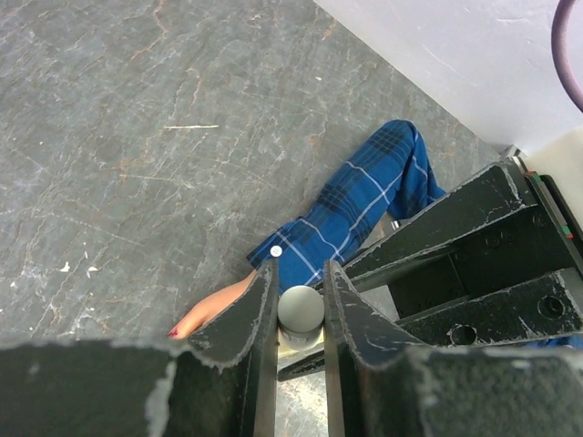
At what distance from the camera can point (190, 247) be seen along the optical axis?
0.461 m

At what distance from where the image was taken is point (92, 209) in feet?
1.461

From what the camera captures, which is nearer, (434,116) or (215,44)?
(215,44)

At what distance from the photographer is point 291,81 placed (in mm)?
618

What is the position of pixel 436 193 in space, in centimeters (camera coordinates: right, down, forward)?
(20.1, -3.5, 53.5)

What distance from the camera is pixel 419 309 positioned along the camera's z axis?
18.8cm

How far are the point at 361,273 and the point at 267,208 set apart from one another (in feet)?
1.153

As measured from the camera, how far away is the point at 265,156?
0.544 m

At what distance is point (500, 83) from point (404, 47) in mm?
182

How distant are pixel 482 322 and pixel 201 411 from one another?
14.1 cm

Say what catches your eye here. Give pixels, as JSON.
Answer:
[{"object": "white cap", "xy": [301, 309]}]

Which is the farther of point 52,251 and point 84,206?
point 84,206

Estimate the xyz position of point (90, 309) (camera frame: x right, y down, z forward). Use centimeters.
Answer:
(-20.3, 9.2, 40.5)

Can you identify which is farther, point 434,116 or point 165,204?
point 434,116

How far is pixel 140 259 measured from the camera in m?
0.439

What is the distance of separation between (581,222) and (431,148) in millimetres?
534

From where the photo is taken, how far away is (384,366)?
3.5 centimetres

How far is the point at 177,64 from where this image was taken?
563mm
